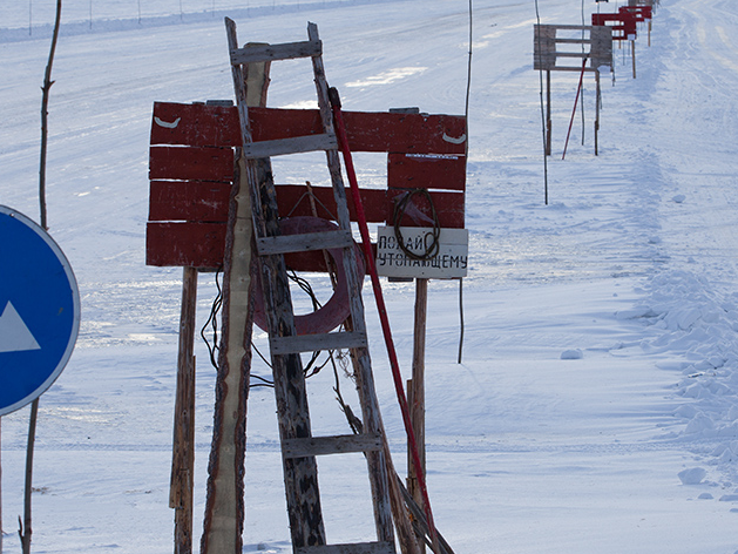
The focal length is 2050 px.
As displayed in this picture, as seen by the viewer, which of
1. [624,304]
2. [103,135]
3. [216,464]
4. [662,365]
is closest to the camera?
[216,464]

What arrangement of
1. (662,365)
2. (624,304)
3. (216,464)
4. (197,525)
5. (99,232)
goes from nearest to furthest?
(216,464)
(197,525)
(662,365)
(624,304)
(99,232)

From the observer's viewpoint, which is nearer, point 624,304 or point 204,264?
point 204,264

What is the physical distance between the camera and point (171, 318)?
51.6 feet

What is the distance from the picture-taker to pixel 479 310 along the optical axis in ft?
53.2

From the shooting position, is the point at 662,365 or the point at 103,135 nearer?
the point at 662,365

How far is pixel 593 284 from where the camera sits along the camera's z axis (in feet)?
56.8

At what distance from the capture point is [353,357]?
807 cm

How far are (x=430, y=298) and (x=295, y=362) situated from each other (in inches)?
348

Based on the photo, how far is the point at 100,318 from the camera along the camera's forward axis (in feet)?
51.3

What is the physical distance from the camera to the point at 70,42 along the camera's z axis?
193 ft

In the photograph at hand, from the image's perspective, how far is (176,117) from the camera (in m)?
8.19

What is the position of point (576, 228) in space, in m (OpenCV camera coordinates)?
(2.21, -0.52, 21.77)

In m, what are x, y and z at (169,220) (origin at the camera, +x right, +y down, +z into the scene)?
(-0.81, -0.23, 8.31)

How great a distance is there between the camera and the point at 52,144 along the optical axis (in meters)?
29.0

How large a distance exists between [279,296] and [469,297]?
29.6 feet

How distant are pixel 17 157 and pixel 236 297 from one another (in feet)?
63.6

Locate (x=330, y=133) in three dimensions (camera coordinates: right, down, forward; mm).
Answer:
(-151, -560, 7983)

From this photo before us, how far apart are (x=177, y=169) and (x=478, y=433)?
414 centimetres

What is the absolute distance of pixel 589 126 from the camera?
35.4 meters

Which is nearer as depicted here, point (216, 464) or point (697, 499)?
point (216, 464)

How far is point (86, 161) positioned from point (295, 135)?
750 inches

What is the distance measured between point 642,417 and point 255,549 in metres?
3.64
